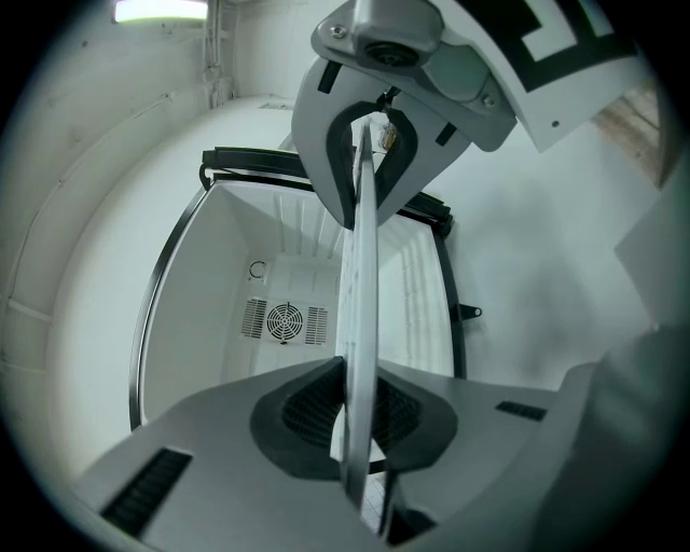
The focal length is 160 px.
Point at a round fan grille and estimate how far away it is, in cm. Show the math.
Position in the image: (284, 320)
Edge pixels: (272, 309), (296, 334)
Size in the image = sqrt((296 - 272)^2 + (334 - 309)^2) = 35 px
Actual size: about 8.5 cm
Depth = focal length * actual size / size in the image = 160 * 8.5 / 35 = 38.9 cm
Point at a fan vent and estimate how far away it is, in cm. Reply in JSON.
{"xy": [252, 322], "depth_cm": 35.2}
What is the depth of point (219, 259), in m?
0.281
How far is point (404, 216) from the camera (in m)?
0.319
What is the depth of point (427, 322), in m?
0.292
